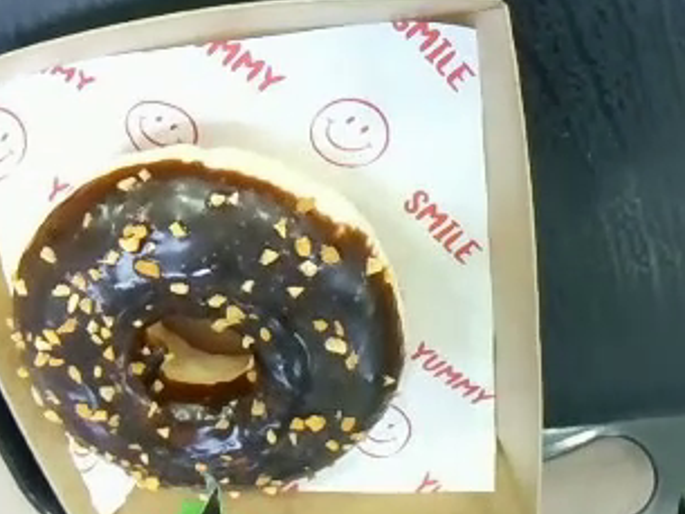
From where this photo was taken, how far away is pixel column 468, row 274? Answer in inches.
about 7.0 inches

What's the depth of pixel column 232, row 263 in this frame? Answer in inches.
about 6.5 inches

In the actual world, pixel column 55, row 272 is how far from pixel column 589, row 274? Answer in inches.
about 5.0 inches

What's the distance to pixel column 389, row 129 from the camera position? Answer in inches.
about 6.4 inches

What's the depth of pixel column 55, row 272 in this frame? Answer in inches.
about 6.7 inches

